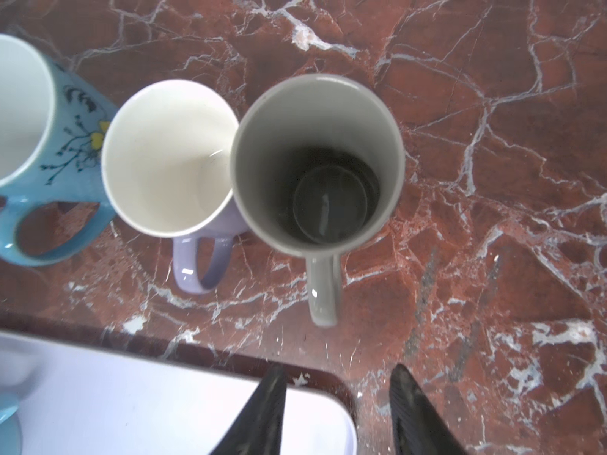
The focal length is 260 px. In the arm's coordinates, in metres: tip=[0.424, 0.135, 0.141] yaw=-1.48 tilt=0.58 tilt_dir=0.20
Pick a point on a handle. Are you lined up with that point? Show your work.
Handle: at (322, 267)
Spot straight below the gripper: (342, 308)
Offset right in the picture ≈ -0.007 m
Offset up in the picture ≈ 0.037 m
Picture right, in the arm's axes = (cos(yaw), sin(yaw)) = (cos(-1.48), sin(-1.48)) = (0.091, -0.996)
Picture up, in the arm's axes = (-sin(yaw), cos(yaw)) = (0.996, 0.091)
Move = offset right × picture right + offset up × picture up = -0.007 × (0.091, -0.996) + 0.037 × (0.996, 0.091) = (0.036, 0.010) m
Target = tip + move = (0.424, 0.135) + (0.036, 0.010) = (0.460, 0.145) m
Distance to move = √(0.036² + 0.010²) = 0.037 m
Lined up (within 0.02 m)? 0.037 ≥ 0.02, so no
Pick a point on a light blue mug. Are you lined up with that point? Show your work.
Light blue mug: at (29, 135)
Spot straight below the gripper: (342, 308)
Offset right in the picture ≈ -0.212 m
Offset up in the picture ≈ 0.120 m
Picture right, in the arm's axes = (cos(yaw), sin(yaw)) = (cos(-1.48), sin(-1.48)) = (0.091, -0.996)
Picture up, in the arm's axes = (-sin(yaw), cos(yaw)) = (0.996, 0.091)
Move = offset right × picture right + offset up × picture up = -0.212 × (0.091, -0.996) + 0.120 × (0.996, 0.091) = (0.100, 0.222) m
Target = tip + move = (0.424, 0.135) + (0.100, 0.222) = (0.524, 0.357) m
Distance to move = √(0.100² + 0.222²) = 0.243 m
Lined up (within 0.02 m)? 0.243 ≥ 0.02, so no
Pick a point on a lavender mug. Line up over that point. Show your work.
Lavender mug: at (168, 141)
Spot straight below the gripper: (342, 308)
Offset right in the picture ≈ -0.119 m
Offset up in the picture ≈ 0.117 m
Picture right, in the arm's axes = (cos(yaw), sin(yaw)) = (cos(-1.48), sin(-1.48)) = (0.091, -0.996)
Picture up, in the arm's axes = (-sin(yaw), cos(yaw)) = (0.996, 0.091)
Move = offset right × picture right + offset up × picture up = -0.119 × (0.091, -0.996) + 0.117 × (0.996, 0.091) = (0.106, 0.129) m
Target = tip + move = (0.424, 0.135) + (0.106, 0.129) = (0.530, 0.264) m
Distance to move = √(0.106² + 0.129²) = 0.167 m
Already lined up (within 0.02 m)? 0.167 ≥ 0.02, so no
